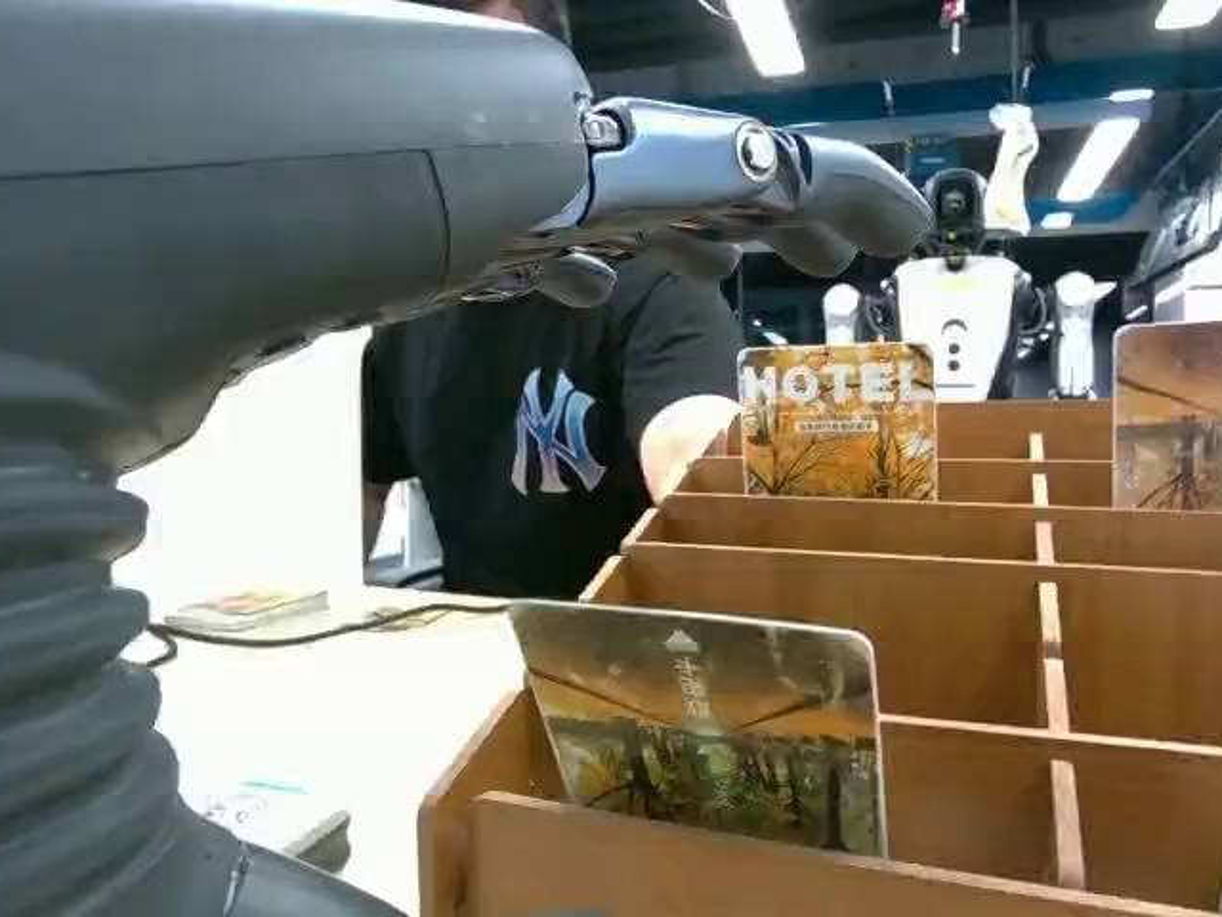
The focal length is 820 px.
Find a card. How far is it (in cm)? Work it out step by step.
Pixel: (841, 409)
Edges: (741, 422), (936, 422)
Span in the image = 936 − 741 = 195 px
Real span ≈ 4.9 cm
Distance from the camera = focal length × real span / span in the image = 820 × 4.9 / 195 = 20.6 cm
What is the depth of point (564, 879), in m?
0.124
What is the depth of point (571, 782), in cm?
12.9
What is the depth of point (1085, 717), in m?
0.162
